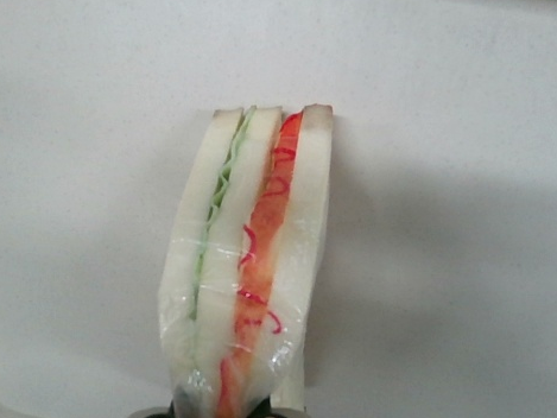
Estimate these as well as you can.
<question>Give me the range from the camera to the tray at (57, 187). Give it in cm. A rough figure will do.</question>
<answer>21</answer>
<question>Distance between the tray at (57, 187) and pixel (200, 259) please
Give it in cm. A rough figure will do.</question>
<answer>11</answer>
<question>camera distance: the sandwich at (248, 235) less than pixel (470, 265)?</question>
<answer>yes</answer>
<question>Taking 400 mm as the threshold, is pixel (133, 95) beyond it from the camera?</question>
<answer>no</answer>
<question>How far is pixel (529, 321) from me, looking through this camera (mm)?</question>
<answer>202</answer>
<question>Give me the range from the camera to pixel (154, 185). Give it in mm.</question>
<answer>207</answer>
